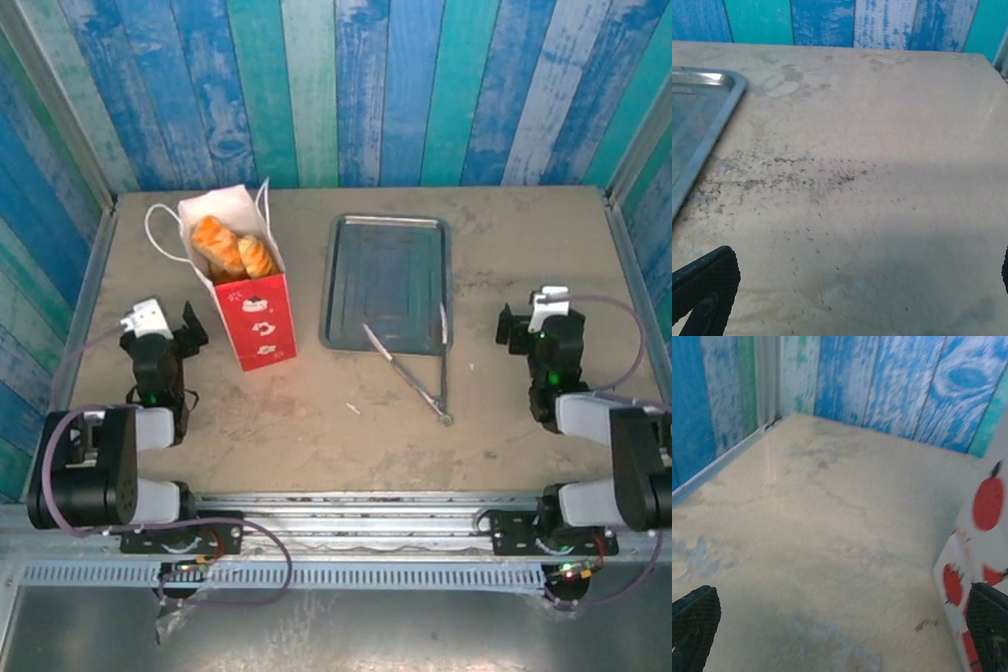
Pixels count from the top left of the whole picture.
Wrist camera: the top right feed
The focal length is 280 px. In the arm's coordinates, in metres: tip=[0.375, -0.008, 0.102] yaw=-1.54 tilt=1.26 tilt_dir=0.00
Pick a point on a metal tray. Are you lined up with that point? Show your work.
Metal tray: at (691, 133)
Going straight down, the gripper lands at: (854, 332)
Gap right in the image ≈ -0.171 m
Gap up in the image ≈ 0.167 m
Image right, in the arm's axes = (cos(yaw), sin(yaw)) = (cos(-1.54), sin(-1.54)) = (0.031, -1.000)
Image up, in the arm's axes = (-sin(yaw), cos(yaw)) = (1.000, 0.031)
Move = gap right * image right + gap up * image up = -0.171 * (0.031, -1.000) + 0.167 * (1.000, 0.031) = (0.162, 0.176) m
Target = tip + move = (0.375, -0.008) + (0.162, 0.176) = (0.537, 0.168) m
Length of the move = sqrt(0.162^2 + 0.176^2) = 0.239 m
Lined up (within 0.02 m)? 0.239 >= 0.02, so no
